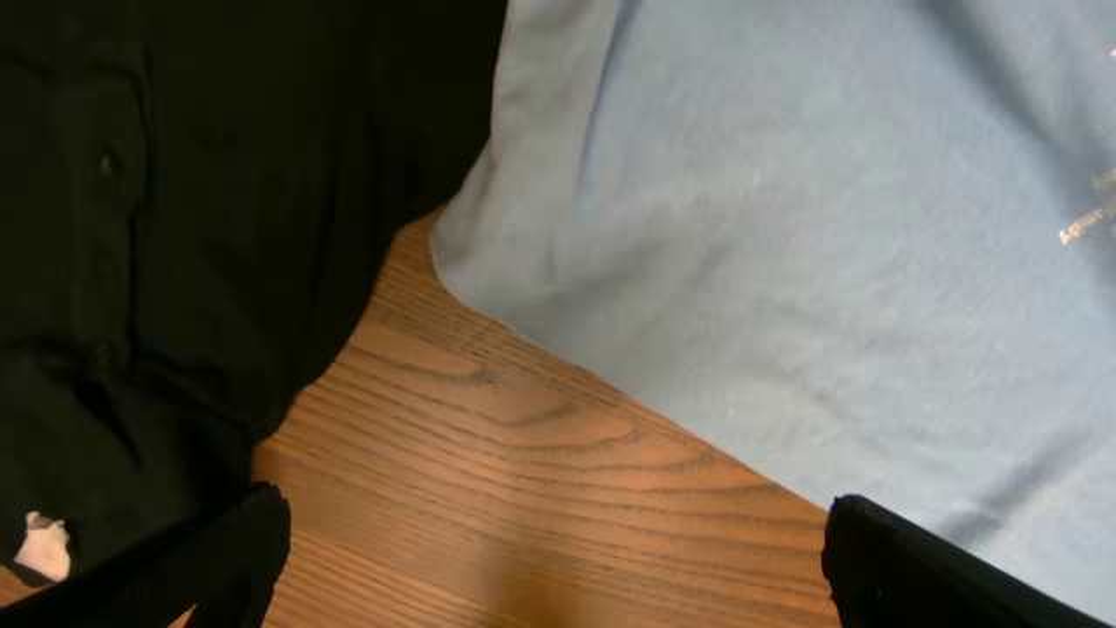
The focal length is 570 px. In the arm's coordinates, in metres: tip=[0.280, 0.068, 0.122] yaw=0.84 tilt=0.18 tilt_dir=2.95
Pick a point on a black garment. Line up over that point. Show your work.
Black garment: at (234, 133)
Going straight down, the gripper lands at: (589, 300)
Offset right in the image ≈ -0.126 m
Offset up in the image ≈ 0.061 m
Image right, in the arm's axes = (cos(yaw), sin(yaw)) = (cos(0.84), sin(0.84)) = (0.667, 0.745)
Image up, in the arm's axes = (-sin(yaw), cos(yaw)) = (-0.745, 0.667)
Move = offset right × image right + offset up × image up = -0.126 × (0.667, 0.745) + 0.061 × (-0.745, 0.667) = (-0.129, -0.053) m
Target = tip + move = (0.280, 0.068) + (-0.129, -0.053) = (0.151, 0.015) m
Distance to move = √((-0.129)² + (-0.053)²) = 0.139 m
Lined up before the move (within 0.02 m)? 0.139 ≥ 0.02, so no
